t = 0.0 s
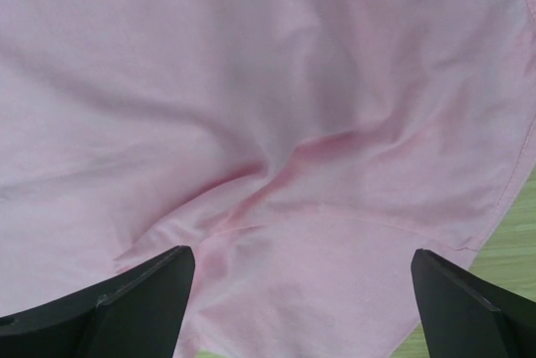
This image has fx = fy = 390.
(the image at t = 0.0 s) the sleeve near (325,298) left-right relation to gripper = right
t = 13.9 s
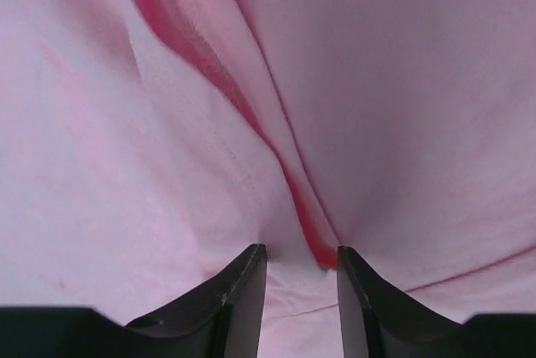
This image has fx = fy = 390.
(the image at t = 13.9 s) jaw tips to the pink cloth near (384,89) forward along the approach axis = 2.5 cm
